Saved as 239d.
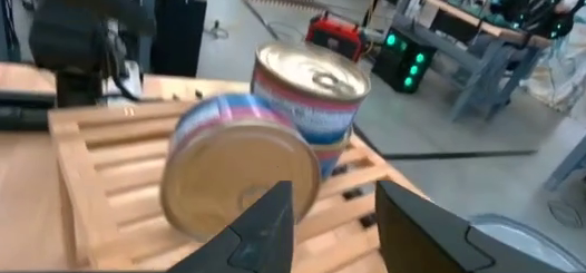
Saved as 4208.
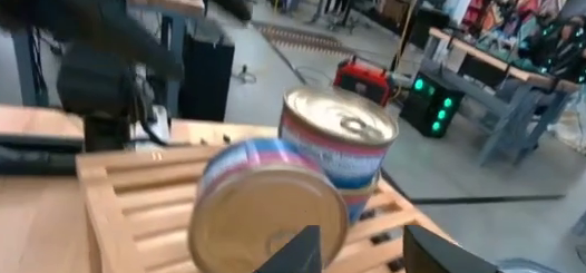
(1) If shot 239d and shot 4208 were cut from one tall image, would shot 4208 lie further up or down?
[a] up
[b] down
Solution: a
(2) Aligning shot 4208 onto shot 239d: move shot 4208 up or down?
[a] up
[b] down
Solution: a
